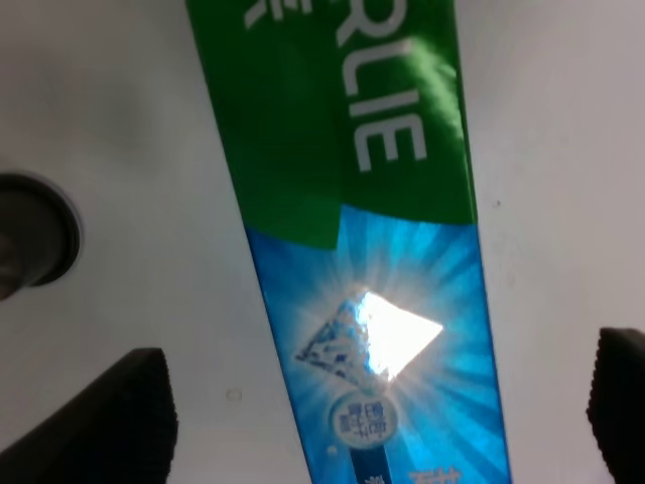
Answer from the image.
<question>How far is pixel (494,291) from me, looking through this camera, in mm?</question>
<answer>The depth is 210 mm.</answer>
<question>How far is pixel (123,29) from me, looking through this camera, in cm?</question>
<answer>Pixel (123,29) sits about 17.4 cm away.</answer>
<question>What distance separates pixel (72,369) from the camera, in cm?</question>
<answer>That's 20.5 cm.</answer>
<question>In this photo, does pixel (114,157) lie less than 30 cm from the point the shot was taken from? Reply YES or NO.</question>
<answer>YES</answer>
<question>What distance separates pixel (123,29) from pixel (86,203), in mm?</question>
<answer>Somewhere around 52 mm.</answer>
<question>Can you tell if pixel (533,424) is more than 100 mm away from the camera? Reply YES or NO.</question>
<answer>YES</answer>
